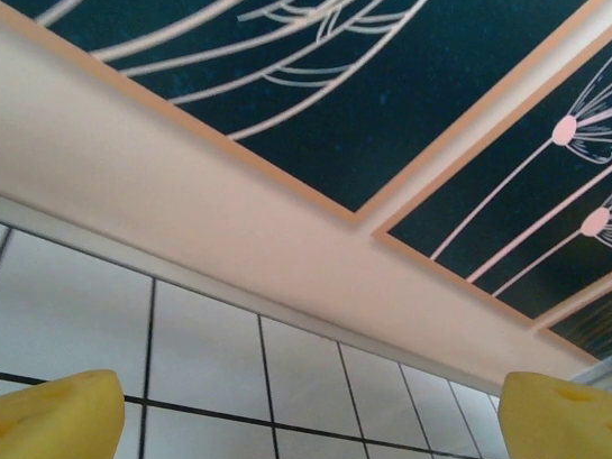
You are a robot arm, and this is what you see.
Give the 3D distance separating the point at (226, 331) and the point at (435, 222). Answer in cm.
approximately 21.3 centimetres

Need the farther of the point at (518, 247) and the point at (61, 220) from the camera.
the point at (518, 247)

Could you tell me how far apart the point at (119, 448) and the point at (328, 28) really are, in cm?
approximately 27.3 centimetres

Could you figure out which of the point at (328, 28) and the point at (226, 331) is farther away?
the point at (226, 331)

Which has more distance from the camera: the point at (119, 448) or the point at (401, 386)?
the point at (401, 386)

